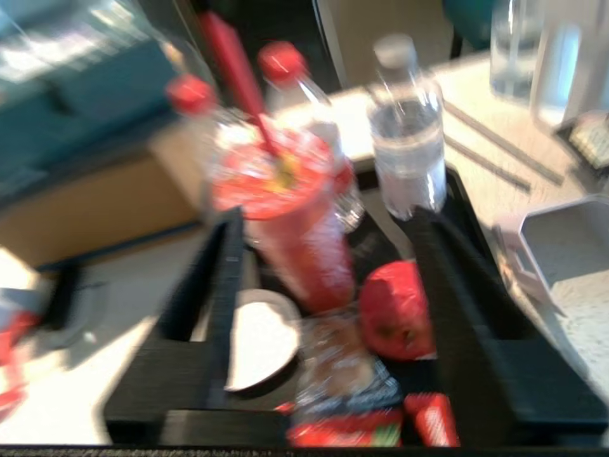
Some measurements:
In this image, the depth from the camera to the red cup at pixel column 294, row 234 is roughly 284 mm.
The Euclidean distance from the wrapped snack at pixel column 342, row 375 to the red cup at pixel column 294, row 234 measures 148 mm.
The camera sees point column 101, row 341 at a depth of 508 mm.
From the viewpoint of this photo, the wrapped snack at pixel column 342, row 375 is 358 mm away.
